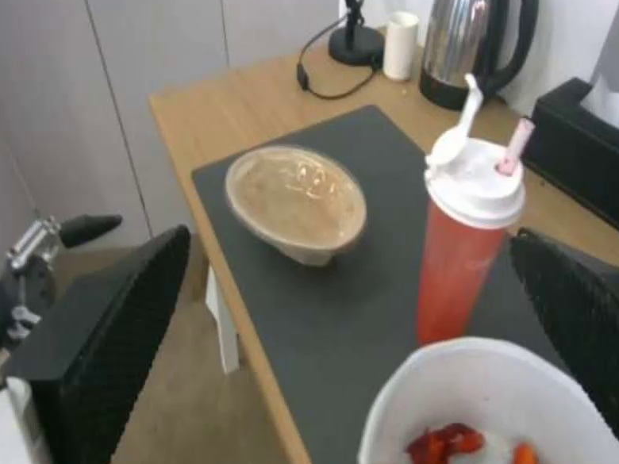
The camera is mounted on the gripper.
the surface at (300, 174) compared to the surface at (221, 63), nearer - The surface at (300, 174)
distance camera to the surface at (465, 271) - 37.3cm
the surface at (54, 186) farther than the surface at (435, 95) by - 63.9cm
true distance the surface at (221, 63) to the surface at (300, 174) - 94.6cm
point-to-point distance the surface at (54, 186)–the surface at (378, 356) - 145.5cm
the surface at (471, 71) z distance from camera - 76.5cm
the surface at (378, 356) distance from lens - 46.2cm
